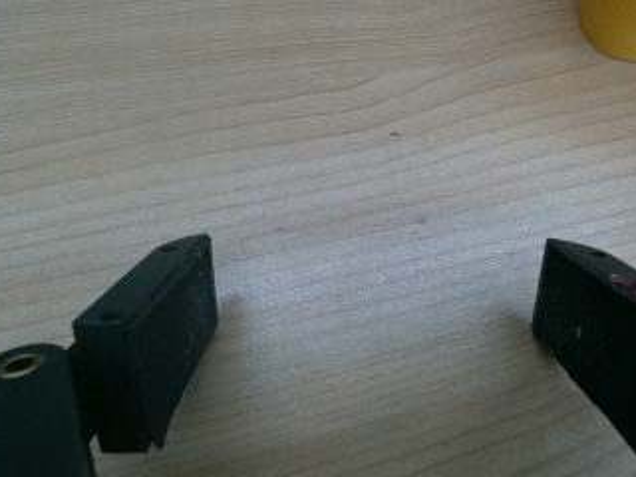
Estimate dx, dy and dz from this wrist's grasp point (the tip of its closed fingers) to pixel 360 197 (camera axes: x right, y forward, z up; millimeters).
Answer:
(-2, 7, 19)

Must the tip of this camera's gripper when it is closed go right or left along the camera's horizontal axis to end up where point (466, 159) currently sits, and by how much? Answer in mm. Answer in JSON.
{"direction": "right", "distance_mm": 30}

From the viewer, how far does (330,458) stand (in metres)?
0.09

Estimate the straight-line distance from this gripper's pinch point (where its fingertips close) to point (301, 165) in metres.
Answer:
0.04

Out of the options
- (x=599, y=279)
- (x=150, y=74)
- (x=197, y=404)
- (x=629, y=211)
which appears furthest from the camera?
(x=150, y=74)

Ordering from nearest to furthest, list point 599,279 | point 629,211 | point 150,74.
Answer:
point 599,279 → point 629,211 → point 150,74

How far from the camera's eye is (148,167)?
12.6 cm

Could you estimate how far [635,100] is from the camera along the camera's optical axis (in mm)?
135

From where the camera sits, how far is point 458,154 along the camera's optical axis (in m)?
0.13

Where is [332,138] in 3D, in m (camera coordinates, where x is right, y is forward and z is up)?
(0.005, 0.130, 0.030)

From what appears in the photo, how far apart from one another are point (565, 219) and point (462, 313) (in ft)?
0.14

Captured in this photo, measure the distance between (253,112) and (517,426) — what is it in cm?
11.1

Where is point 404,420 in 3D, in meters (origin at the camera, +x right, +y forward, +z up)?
(0.019, 0.092, -0.039)

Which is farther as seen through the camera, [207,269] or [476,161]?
[476,161]

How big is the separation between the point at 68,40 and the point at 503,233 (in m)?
0.16

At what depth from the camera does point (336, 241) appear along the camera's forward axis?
0.11m

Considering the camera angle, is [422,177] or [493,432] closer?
[493,432]

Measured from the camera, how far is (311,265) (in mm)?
110

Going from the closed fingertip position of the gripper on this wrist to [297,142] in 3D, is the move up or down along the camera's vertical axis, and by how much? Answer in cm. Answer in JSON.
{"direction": "up", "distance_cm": 3.6}

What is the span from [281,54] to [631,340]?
13.1 centimetres

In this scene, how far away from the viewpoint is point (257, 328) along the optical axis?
10.3cm

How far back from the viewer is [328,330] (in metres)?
0.10

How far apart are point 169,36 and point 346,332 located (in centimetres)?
12.3

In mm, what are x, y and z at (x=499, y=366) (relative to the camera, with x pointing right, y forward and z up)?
(42, 97, -29)

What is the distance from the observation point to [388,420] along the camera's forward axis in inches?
3.63

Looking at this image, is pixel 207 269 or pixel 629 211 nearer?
pixel 207 269

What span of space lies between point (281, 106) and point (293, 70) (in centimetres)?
1.7
